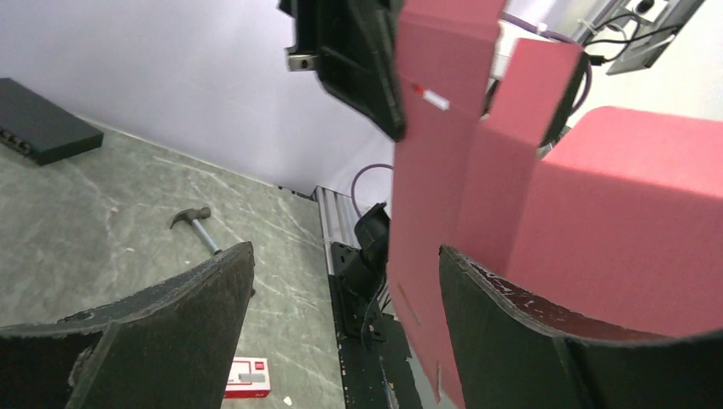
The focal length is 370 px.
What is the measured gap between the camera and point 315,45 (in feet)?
0.755

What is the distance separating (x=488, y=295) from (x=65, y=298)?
436 millimetres

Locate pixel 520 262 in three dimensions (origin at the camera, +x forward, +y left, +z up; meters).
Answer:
(0.125, -0.055, -0.019)

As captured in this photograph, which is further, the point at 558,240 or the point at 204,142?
the point at 204,142

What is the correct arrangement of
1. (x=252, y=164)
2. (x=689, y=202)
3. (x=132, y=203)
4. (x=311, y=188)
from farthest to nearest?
(x=311, y=188) → (x=252, y=164) → (x=132, y=203) → (x=689, y=202)

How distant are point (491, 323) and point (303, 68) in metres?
0.198

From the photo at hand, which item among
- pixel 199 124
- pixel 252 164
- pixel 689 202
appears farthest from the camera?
pixel 252 164

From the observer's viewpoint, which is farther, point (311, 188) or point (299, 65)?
point (311, 188)

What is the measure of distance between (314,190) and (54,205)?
0.470 meters

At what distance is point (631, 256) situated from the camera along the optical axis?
0.107m

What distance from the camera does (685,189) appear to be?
0.315 ft

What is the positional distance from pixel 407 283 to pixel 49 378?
0.188 m

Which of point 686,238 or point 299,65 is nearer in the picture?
point 686,238

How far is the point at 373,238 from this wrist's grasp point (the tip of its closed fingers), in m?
0.380

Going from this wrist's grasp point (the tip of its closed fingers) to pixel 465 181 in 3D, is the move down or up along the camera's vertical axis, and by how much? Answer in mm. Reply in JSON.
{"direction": "up", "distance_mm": 28}

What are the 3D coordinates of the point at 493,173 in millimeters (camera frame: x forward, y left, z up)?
(128, -46, 12)

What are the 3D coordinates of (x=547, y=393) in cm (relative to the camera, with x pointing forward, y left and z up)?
(6.3, -3.2, -3.2)

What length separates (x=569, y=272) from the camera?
0.117 m

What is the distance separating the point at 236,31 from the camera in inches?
24.32

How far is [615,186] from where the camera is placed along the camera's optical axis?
10.4 centimetres

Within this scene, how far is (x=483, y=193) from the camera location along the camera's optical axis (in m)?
0.134

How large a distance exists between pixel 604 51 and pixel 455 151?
76.1 centimetres

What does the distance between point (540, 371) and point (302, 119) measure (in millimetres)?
708

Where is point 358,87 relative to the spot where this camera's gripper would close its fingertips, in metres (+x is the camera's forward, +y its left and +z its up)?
(0.063, -0.005, 0.087)

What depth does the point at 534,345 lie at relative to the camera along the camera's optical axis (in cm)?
6.7

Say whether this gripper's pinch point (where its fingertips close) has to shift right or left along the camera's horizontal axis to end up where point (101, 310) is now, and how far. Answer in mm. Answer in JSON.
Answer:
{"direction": "left", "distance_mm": 52}

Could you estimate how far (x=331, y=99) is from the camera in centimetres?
71.3
